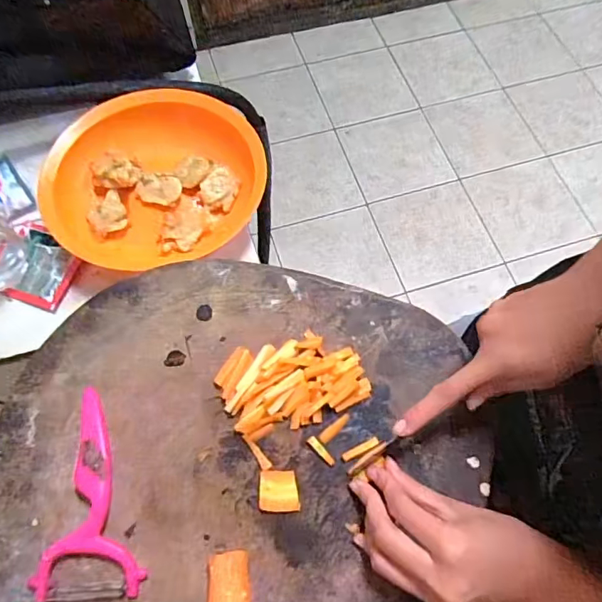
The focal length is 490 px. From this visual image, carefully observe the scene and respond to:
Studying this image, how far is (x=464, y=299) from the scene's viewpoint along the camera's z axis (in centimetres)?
130.0

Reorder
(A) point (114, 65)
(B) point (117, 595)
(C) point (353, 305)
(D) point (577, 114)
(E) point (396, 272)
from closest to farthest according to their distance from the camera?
(B) point (117, 595) → (C) point (353, 305) → (A) point (114, 65) → (E) point (396, 272) → (D) point (577, 114)

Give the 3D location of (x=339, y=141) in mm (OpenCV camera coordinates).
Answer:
(117, -491, 1520)

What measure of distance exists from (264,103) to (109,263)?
49.73 inches

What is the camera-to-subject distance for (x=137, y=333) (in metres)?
0.392

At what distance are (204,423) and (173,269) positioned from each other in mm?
131

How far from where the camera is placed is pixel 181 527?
33.8 cm

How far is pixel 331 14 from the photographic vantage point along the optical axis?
5.596 feet

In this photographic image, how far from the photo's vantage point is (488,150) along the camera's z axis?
152.0 centimetres

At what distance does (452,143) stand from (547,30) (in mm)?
608

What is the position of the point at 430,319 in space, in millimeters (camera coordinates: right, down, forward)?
(105, 15, 399)

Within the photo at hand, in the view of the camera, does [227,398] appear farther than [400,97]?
No

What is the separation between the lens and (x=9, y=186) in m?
0.503

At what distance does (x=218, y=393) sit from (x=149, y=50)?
0.383 meters

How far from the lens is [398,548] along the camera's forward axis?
302 millimetres

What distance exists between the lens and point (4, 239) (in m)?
0.471

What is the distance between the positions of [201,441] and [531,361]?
231mm

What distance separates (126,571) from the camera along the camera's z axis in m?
0.327

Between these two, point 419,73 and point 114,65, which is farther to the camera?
point 419,73

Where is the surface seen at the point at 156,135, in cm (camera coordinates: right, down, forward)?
(-15.1, -17.3, 51.7)

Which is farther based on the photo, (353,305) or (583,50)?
(583,50)

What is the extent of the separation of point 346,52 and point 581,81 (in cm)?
78.1

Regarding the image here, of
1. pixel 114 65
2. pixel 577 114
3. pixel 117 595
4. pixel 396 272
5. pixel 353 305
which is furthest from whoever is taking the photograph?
pixel 577 114
